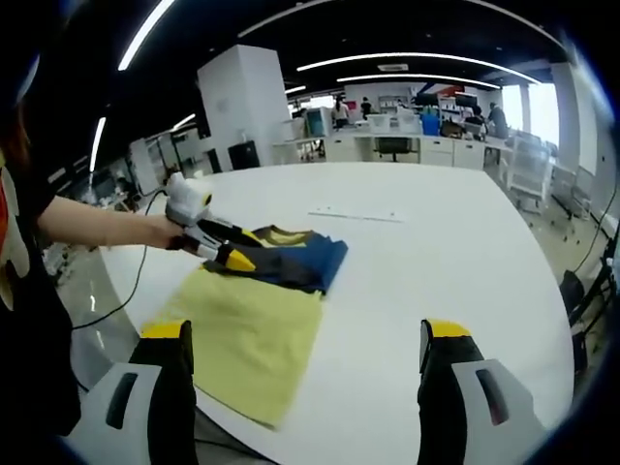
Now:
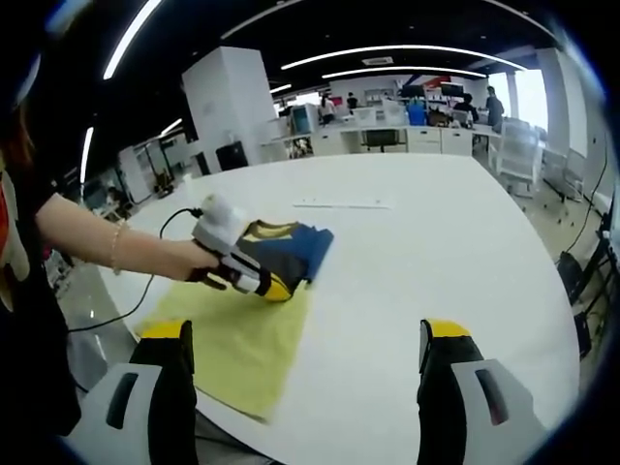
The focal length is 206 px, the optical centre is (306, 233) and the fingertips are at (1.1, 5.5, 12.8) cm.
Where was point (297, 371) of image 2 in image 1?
[308, 380]
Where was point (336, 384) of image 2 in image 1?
[346, 394]
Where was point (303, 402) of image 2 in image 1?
[312, 410]
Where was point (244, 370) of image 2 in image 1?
[254, 377]
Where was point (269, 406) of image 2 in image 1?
[278, 413]
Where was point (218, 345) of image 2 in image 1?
[227, 350]
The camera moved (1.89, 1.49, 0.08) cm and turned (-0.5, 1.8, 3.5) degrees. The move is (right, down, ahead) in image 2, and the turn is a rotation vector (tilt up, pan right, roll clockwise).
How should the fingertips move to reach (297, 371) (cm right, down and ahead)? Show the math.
In image 1: (308, 380)
Lens distortion: too large to triangulate
Depth by eye ≈ 22.6 cm
Right of the camera ≈ -1.1 cm
Down from the camera ≈ 18.2 cm
From the fingertips = (right, down, depth) − fingertips = (-1.1, 18.2, 22.6) − (1.1, 5.5, 12.8) = (-2.2, 12.7, 9.8) cm
Between the fingers? no
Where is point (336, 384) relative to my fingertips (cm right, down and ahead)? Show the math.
In image 1: (346, 394)
Lens distortion: too large to triangulate
Depth by eye ≈ 20.0 cm
Right of the camera ≈ 3.7 cm
Down from the camera ≈ 18.4 cm
From the fingertips = (right, down, depth) − fingertips = (3.7, 18.4, 20.0) − (1.1, 5.5, 12.8) = (2.6, 12.9, 7.2) cm
Between the fingers? no
